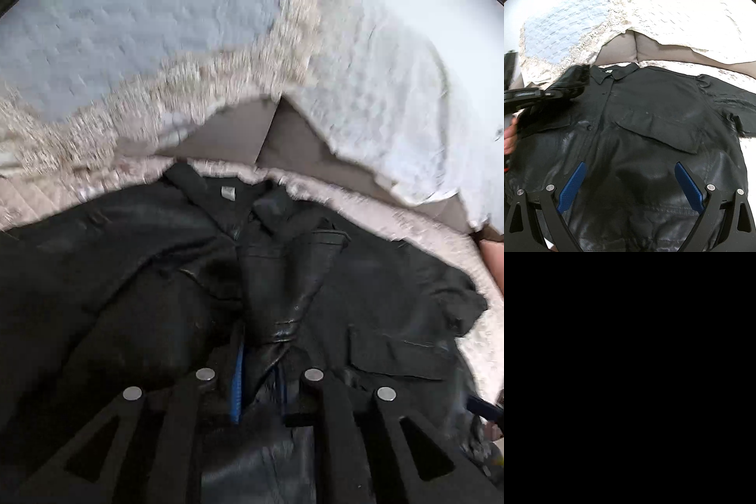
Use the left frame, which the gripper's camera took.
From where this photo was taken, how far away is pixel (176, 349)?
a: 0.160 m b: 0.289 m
a
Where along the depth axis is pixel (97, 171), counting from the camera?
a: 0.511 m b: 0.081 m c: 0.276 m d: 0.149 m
c
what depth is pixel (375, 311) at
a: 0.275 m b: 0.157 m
a
